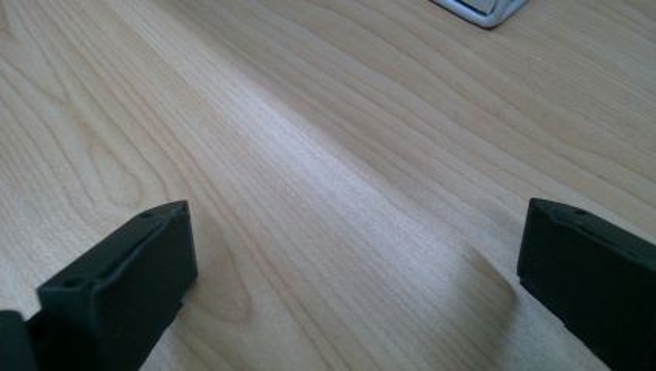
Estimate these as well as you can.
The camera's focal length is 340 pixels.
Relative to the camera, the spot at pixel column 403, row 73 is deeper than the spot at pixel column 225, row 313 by 5.1cm.
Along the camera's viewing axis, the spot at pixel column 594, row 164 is 12.8cm out.
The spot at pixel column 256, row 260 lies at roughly 10.0cm from the camera.
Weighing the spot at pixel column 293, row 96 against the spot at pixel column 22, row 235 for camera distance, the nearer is the spot at pixel column 22, row 235.
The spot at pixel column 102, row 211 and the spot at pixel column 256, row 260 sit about 5.0cm from each other.
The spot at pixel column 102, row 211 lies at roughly 10.3cm from the camera.
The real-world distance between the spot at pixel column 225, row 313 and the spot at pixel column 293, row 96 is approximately 8.2cm.
